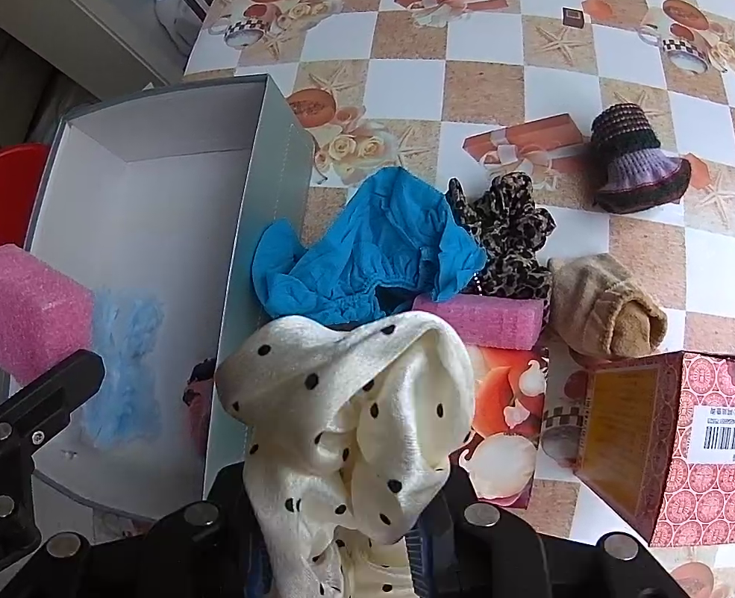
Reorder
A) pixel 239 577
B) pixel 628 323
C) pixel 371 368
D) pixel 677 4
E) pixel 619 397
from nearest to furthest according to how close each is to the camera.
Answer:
pixel 239 577, pixel 371 368, pixel 619 397, pixel 628 323, pixel 677 4

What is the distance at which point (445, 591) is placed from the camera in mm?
66

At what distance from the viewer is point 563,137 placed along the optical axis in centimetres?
31.8

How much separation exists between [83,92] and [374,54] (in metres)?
1.35

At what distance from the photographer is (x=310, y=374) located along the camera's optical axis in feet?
0.30

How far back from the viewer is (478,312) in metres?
0.24

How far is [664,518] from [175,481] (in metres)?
0.33

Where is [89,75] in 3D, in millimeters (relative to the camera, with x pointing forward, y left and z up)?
(982, 748, 620)

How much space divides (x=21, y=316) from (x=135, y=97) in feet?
0.78

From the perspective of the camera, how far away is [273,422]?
91 millimetres

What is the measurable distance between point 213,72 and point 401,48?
0.19 meters

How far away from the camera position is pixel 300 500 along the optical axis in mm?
88

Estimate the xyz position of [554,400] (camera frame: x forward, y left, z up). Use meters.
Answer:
(0.289, -0.127, -0.068)

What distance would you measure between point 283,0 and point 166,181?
226mm

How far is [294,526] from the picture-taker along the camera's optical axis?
0.277ft

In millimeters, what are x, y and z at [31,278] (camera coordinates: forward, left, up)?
(134, 120, 8)

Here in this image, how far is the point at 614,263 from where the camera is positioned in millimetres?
273

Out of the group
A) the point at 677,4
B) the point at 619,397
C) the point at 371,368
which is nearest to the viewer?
the point at 371,368

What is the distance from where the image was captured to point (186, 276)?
361 mm

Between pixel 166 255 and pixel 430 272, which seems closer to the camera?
pixel 430 272

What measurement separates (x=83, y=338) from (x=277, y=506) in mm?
101

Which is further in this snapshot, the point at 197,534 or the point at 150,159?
the point at 150,159

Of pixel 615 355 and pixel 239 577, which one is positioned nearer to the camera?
pixel 239 577
